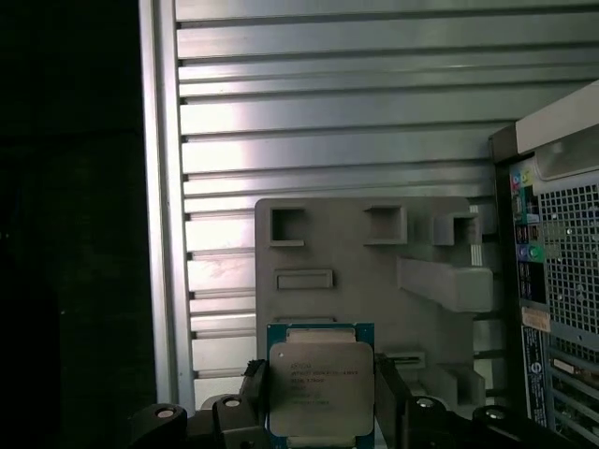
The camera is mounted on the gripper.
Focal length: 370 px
Prompt: What's the camera's distance to the spot at (312,141)?
[A] 27.9 inches
[B] 15.0 inches
Response: B

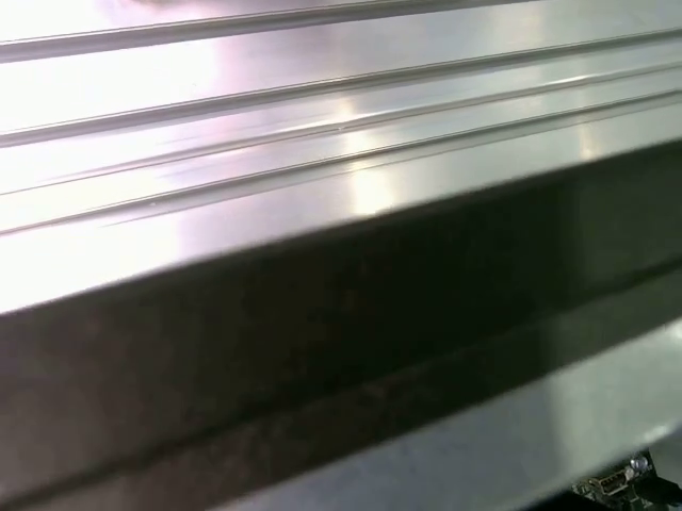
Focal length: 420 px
Prompt: What's the camera's distance to the spot at (367,171)?
[A] 8.3 inches
[B] 16.3 inches
Response: A

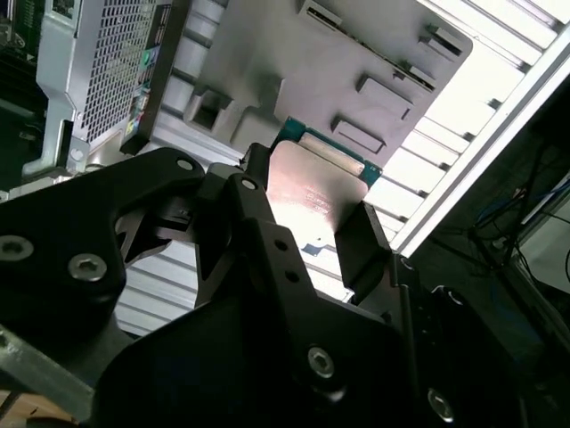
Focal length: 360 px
Prompt: What's the camera's distance to the spot at (496,18)?
[A] 75.2 inches
[B] 12.6 inches
[C] 22.8 inches
[D] 41.4 inches
Response: B

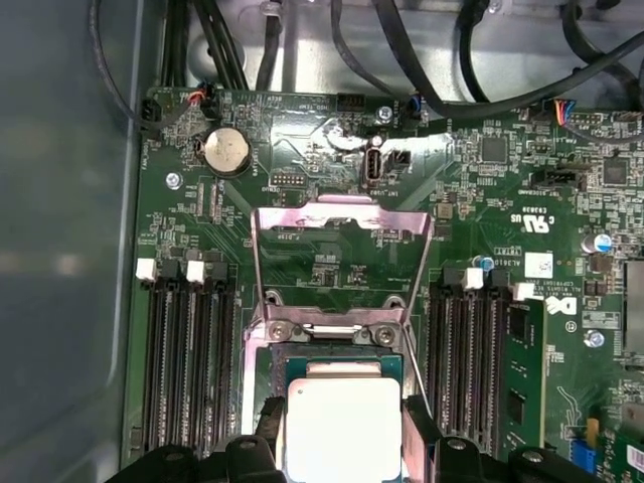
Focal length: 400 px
Prompt: What's the camera's distance to the spot at (440,184)?
[A] 7.2 inches
[B] 3.3 inches
[C] 2.2 inches
[D] 4.9 inches
Response: A

